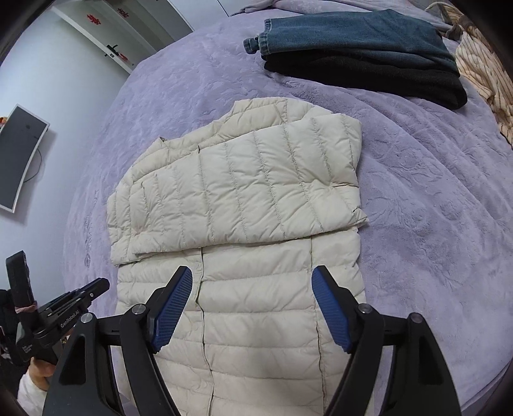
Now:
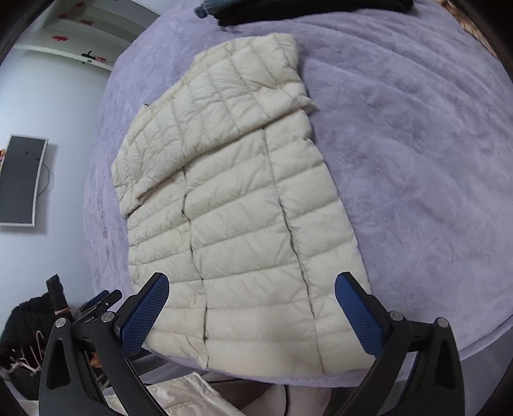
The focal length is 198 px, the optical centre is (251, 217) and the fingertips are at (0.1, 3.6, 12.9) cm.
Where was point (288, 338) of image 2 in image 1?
out of view
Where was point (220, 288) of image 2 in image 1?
[232, 384]
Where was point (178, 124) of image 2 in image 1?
[206, 194]
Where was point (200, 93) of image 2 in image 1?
[242, 164]
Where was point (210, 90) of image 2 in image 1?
[255, 164]
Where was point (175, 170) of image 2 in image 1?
[191, 248]
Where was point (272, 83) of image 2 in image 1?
[327, 178]
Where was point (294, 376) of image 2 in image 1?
out of view
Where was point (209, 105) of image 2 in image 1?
[251, 185]
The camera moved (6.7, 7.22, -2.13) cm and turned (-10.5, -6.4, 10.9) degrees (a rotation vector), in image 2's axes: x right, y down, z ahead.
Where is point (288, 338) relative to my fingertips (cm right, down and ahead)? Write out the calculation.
In image 1: out of view, so can't triangulate
Depth by eye ≈ 15.9 cm
Right of the camera ≈ 3.5 cm
Down from the camera ≈ 11.4 cm
From the fingertips = (right, down, depth) - fingertips = (3.5, 11.4, 15.9) - (0.1, 3.6, 12.9) = (3.4, 7.8, 3.0) cm
Is that point where the fingertips would close? no
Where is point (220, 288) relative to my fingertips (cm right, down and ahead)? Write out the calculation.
In image 1: (232, 384)
Lens distortion: too large to triangulate
Depth by eye ≈ 21.0 cm
Right of the camera ≈ -3.5 cm
Down from the camera ≈ 7.9 cm
From the fingertips = (right, down, depth) - fingertips = (-3.5, 7.9, 21.0) - (0.1, 3.6, 12.9) = (-3.6, 4.3, 8.1) cm
Is that point where the fingertips would close? no
